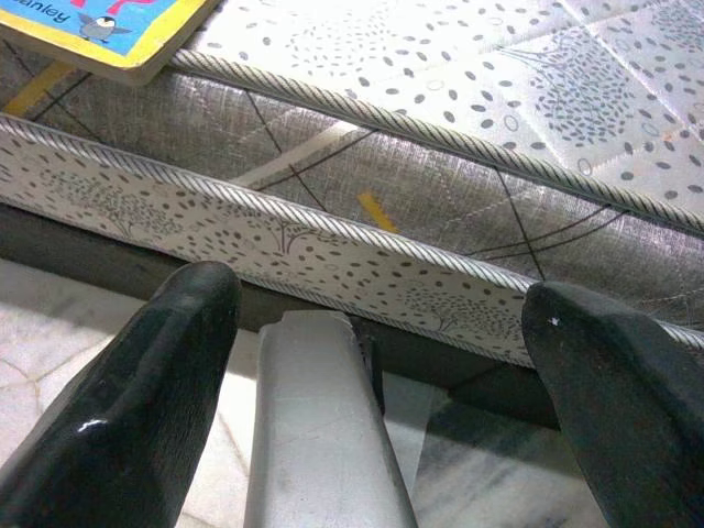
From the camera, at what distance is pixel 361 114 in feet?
0.798

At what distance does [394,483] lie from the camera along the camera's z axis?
6.85 inches

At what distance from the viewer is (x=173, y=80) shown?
0.240 m

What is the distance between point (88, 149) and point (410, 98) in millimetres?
203

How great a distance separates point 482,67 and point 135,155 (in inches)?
8.82

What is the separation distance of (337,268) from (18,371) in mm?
462

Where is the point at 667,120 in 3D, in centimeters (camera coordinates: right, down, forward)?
(19.5, -9.3, 28.1)

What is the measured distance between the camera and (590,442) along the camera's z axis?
0.247 ft

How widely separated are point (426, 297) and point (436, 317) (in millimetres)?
36

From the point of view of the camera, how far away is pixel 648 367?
6.3 centimetres

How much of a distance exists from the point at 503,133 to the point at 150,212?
0.257 metres

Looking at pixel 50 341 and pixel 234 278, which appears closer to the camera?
pixel 234 278

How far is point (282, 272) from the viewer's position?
369 mm

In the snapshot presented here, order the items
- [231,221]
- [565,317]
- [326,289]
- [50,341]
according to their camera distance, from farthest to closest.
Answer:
[50,341], [326,289], [231,221], [565,317]

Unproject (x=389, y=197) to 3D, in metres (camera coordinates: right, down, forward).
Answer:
(0.017, -0.040, 0.260)

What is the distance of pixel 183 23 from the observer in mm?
239

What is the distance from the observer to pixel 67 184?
32.7 cm

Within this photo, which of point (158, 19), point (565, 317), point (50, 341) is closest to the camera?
point (565, 317)

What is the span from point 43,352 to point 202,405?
1.959 ft

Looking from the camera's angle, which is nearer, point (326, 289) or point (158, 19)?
point (158, 19)

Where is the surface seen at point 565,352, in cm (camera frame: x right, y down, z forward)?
(3.8, 1.6, 8.3)

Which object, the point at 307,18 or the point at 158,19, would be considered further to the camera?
the point at 307,18

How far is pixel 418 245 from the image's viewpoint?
0.915 ft
